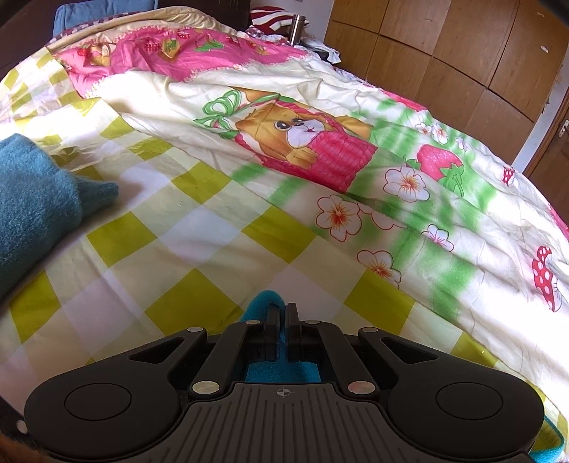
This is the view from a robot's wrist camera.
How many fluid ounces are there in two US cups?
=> 16 fluid ounces
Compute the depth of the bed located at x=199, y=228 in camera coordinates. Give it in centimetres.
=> 24.1
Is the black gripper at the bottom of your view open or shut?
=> The two sides of the gripper look shut, meeting in the middle.
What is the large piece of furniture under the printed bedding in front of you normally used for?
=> It is a bed, which is normally used for sleeping or resting.
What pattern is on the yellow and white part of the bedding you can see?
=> It has a checked pattern of yellow and white squares.
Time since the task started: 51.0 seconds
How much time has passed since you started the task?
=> 51.0 seconds have passed since the task started.
